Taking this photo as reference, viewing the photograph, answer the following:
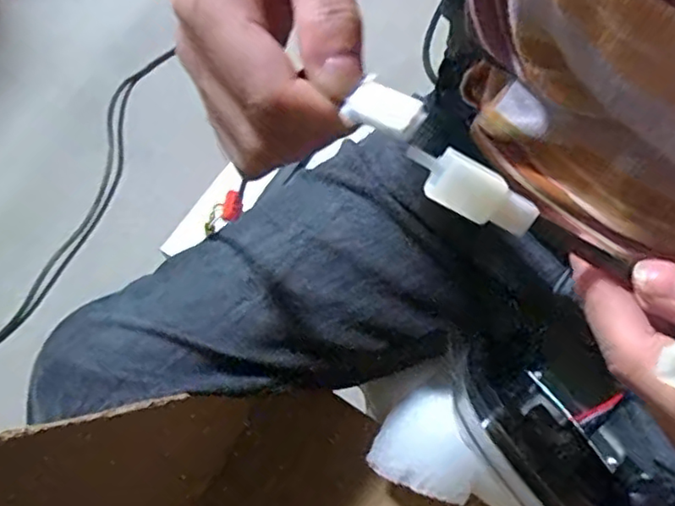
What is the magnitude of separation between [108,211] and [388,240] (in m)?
0.635

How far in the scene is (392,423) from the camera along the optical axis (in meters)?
0.448

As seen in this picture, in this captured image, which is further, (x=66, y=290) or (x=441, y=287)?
(x=66, y=290)

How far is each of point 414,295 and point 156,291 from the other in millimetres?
177

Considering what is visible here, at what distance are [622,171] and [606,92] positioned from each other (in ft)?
0.197

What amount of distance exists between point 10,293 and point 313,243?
107.2 cm

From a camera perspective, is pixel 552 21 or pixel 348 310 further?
pixel 348 310

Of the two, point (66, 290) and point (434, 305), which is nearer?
point (434, 305)

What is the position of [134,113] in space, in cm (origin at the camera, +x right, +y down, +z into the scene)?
(-31.8, -21.8, 96.0)

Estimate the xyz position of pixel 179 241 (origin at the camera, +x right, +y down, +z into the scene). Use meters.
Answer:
(-0.182, -0.013, 0.704)

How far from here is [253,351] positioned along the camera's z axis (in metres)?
0.400

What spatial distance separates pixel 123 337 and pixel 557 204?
0.927 feet

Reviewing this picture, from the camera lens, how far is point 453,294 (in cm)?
39.9

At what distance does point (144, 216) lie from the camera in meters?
0.958

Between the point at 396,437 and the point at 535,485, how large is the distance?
0.158 metres

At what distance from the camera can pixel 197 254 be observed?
0.433 meters

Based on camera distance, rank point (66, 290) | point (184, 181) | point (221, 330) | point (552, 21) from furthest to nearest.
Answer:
point (184, 181) > point (66, 290) > point (221, 330) > point (552, 21)

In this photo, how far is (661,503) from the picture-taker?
35.8cm

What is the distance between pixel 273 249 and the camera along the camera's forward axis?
16.15 inches

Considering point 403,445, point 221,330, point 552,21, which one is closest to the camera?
point 552,21

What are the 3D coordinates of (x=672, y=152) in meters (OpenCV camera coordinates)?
(0.137, -0.041, 0.251)

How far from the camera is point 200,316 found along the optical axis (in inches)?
15.94

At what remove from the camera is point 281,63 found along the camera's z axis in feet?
0.536
